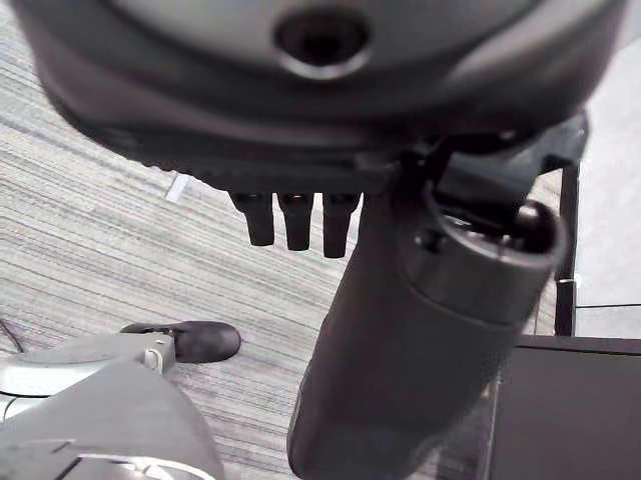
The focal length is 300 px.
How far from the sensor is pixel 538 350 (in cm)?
39.7

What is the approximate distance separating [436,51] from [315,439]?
98 millimetres

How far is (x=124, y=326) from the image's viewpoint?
0.473m

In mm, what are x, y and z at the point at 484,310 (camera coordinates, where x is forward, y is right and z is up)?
(54, 29, -11)

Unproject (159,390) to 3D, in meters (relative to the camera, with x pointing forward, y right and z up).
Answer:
(0.142, -0.076, -0.066)

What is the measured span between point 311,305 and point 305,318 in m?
0.027

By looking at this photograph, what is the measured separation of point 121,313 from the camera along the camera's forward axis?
0.474 m

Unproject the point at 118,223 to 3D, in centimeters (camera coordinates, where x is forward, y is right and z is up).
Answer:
(49.1, -33.0, 4.4)

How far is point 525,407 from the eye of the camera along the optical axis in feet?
1.242

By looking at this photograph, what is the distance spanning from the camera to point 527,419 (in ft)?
1.216

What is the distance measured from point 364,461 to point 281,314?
484mm

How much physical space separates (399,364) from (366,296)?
0.016 m

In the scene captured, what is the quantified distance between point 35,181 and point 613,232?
1.264 m

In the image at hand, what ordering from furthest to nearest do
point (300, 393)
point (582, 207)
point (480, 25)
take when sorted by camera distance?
point (582, 207)
point (300, 393)
point (480, 25)

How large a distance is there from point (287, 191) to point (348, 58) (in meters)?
0.034

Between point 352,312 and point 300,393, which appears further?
point 300,393

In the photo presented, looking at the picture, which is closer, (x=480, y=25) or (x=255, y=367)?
(x=480, y=25)

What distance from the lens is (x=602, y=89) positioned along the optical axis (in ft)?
3.298

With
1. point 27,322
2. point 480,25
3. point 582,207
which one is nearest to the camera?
point 480,25

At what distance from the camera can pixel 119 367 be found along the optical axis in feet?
0.649

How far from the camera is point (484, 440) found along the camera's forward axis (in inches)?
16.46

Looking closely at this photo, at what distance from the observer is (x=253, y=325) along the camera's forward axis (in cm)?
54.0

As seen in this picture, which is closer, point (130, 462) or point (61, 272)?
point (130, 462)
